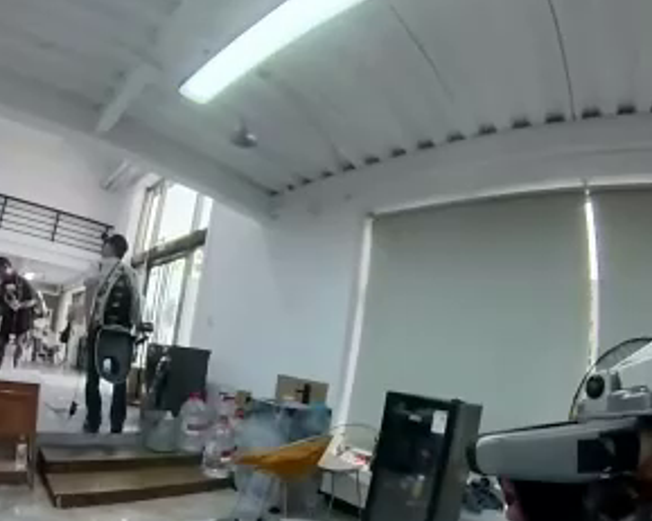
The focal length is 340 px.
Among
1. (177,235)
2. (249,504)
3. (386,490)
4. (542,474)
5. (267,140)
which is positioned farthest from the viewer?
(177,235)

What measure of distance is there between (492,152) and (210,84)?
75.87 inches

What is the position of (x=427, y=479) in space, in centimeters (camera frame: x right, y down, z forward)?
(51.9, 97.0, 137.7)

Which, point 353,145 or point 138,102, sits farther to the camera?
point 353,145

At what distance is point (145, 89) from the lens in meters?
2.206

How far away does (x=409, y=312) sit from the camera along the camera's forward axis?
9.004ft

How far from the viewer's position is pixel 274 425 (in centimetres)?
223.0

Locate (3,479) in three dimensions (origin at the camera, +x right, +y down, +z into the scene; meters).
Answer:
(-2.007, 1.296, 1.217)

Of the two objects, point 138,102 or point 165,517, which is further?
point 138,102

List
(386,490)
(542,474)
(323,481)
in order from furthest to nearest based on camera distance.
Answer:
(323,481) → (386,490) → (542,474)

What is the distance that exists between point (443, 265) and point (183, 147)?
240.2cm

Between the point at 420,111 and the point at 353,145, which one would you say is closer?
the point at 420,111

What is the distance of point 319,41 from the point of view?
190.4cm

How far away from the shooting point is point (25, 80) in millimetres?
1856

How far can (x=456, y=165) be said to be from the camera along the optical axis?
8.707 ft

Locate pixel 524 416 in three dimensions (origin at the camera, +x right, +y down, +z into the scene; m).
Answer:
(1.343, 0.925, 2.007)

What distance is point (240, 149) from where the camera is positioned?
3004mm

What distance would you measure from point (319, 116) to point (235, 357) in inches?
98.06

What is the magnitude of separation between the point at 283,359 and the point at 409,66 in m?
2.506

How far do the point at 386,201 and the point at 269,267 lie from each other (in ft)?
4.507

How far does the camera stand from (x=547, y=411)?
76.45 inches

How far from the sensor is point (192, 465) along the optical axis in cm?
231.7

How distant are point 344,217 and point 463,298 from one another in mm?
1264
